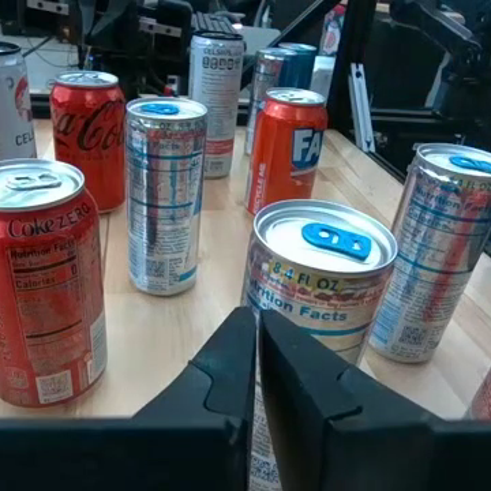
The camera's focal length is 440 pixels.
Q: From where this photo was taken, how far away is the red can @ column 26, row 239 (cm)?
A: 18.5
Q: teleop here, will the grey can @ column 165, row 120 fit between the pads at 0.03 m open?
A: No
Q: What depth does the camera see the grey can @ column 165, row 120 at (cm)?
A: 26.8
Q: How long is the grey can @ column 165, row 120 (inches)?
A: 5.4
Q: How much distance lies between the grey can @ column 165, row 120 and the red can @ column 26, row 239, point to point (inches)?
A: 4.8
